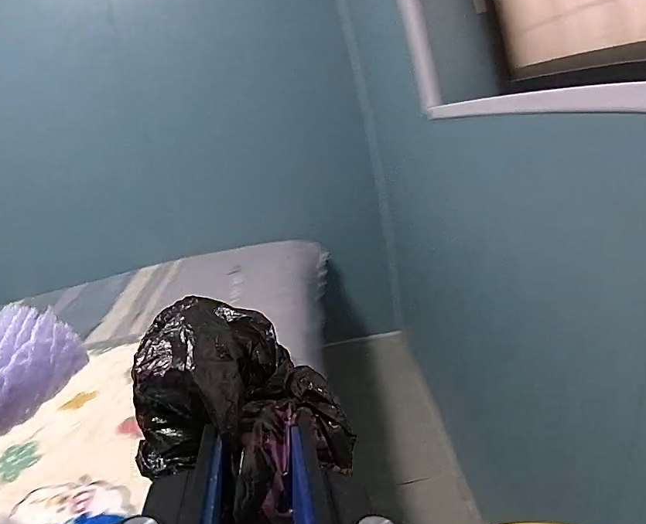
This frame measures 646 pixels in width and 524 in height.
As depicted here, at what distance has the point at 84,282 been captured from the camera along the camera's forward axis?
5.968ft

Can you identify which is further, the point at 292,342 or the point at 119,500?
the point at 292,342

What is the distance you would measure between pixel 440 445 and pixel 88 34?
1899mm

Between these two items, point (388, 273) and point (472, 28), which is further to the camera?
point (388, 273)

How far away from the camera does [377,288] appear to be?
1.882 m

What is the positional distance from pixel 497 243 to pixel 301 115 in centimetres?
116.2

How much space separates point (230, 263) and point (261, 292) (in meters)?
0.396

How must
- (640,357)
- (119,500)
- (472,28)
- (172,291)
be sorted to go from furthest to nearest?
(172,291) → (472,28) → (119,500) → (640,357)

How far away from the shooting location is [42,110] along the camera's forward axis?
5.320ft

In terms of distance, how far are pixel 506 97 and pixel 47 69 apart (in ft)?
5.790

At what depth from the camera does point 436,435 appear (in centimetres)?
125.8

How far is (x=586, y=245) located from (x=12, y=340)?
493 millimetres

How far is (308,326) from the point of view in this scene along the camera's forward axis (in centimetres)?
108.0

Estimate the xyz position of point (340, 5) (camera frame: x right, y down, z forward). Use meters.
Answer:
(0.093, -0.954, 1.590)

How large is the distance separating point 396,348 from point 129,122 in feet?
4.408

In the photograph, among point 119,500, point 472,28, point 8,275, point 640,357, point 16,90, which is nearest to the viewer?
point 640,357

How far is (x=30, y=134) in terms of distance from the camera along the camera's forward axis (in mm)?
1641

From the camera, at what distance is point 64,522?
433 mm

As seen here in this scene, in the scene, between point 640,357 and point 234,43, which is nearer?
point 640,357

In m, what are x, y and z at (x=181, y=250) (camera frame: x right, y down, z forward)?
(-0.552, -0.053, 1.813)

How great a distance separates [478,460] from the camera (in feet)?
3.043

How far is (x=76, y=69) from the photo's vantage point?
1.592 m

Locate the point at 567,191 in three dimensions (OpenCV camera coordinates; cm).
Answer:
(26.4, -8.1, 46.1)
